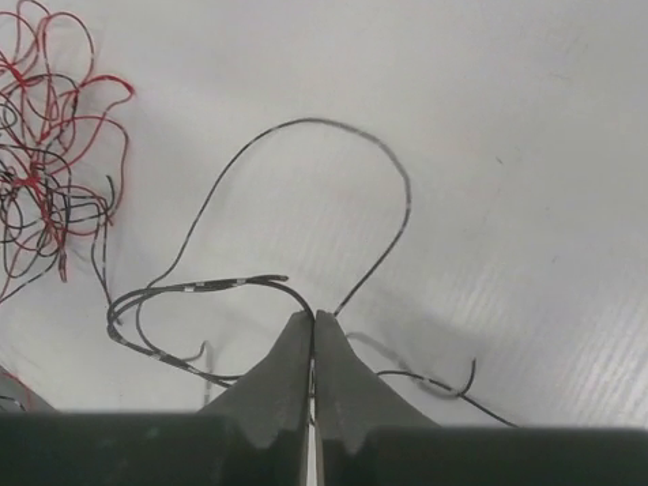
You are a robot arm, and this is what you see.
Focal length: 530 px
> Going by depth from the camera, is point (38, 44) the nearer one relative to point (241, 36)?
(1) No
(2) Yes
1
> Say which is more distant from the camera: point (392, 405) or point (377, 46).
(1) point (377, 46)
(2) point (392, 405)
1
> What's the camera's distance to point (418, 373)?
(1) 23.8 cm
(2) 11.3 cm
1
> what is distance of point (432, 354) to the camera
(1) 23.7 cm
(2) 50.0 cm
1
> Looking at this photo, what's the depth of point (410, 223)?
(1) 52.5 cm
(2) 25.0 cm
2
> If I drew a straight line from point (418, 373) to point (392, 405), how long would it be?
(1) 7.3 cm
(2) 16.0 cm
2
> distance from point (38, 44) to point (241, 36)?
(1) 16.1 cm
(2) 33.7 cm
1
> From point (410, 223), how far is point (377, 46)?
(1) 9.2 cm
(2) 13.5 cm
1
